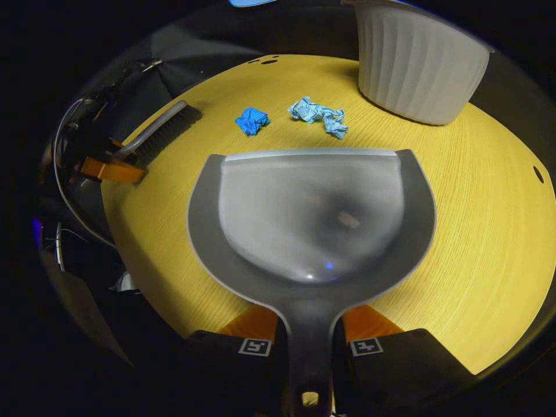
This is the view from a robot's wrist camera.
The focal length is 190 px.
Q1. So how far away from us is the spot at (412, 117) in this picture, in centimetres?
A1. 17.6 cm

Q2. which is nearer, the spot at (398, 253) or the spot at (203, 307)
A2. the spot at (398, 253)

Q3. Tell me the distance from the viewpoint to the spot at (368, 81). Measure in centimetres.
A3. 18.1 cm

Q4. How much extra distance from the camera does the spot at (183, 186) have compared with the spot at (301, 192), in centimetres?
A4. 6.3 cm

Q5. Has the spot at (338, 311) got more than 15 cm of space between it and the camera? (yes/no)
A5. no

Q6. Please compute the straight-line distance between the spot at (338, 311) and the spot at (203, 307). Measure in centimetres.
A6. 13.5 cm

